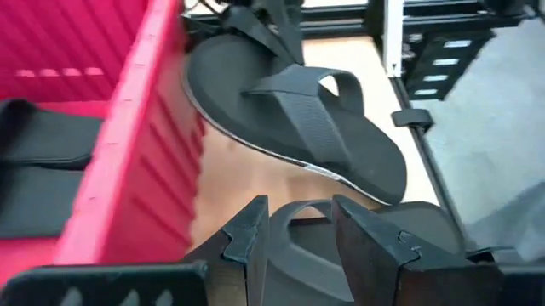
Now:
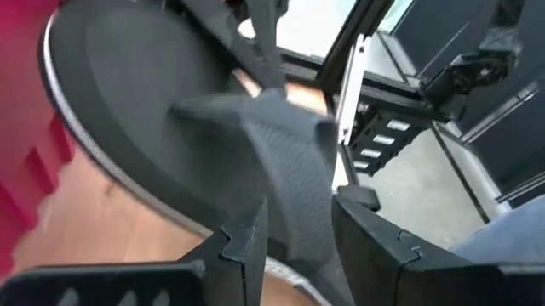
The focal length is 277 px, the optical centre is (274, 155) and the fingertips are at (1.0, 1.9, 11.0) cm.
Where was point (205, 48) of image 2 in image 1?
[256, 49]
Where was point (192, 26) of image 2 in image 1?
[246, 39]
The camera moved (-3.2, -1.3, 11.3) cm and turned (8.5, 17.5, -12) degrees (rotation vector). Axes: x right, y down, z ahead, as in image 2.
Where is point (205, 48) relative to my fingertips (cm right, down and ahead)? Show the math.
Match in image 1: (256, 49)
Lens distortion: small
With the camera's turn undone = (256, 49) rotated by (-8.5, -17.5, 12) degrees = (189, 79)
Disparity in y = 79 - 48 = 31 px
Pixels from centre = 79 - 155 = -76 px
Depth = (focal length · move down - pixels from centre · move ahead) / disparity = (277 · (-1.3) - (-76) · 11.3) / 31 = (-360.1 - (-858.8)) / 31 = 498.7 / 31 = 16.1 cm
Right of the camera = (x - centre x) · depth / focal length = (205 - 274) · 16.1 / 277 = -4.0 cm
Down from the camera = (y - centre y) · depth / focal length = (48 - 155) · 16.1 / 277 = -6.2 cm
From the fingertips = (right, down, depth) - fingertips = (-4.0, -6.2, 16.1) - (1.0, 1.9, 11.0) = (-5.0, -8.1, 5.1) cm
Between the fingers? no
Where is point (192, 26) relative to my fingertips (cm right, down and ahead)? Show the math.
Match in image 1: (246, 39)
Lens distortion: small
With the camera's turn undone = (246, 39) rotated by (-8.5, -17.5, 12) degrees = (181, 67)
Disparity in y = 67 - 26 = 41 px
Pixels from centre = 67 - 155 = -88 px
Depth = (focal length · move down - pixels from centre · move ahead) / disparity = (277 · (-1.3) - (-88) · 11.3) / 41 = (-360.1 - (-994.4)) / 41 = 634.3 / 41 = 15.5 cm
Right of the camera = (x - centre x) · depth / focal length = (192 - 274) · 15.5 / 277 = -4.6 cm
Down from the camera = (y - centre y) · depth / focal length = (26 - 155) · 15.5 / 277 = -7.2 cm
From the fingertips = (right, down, depth) - fingertips = (-4.6, -7.2, 15.5) - (1.0, 1.9, 11.0) = (-5.6, -9.1, 4.5) cm
Between the fingers? no
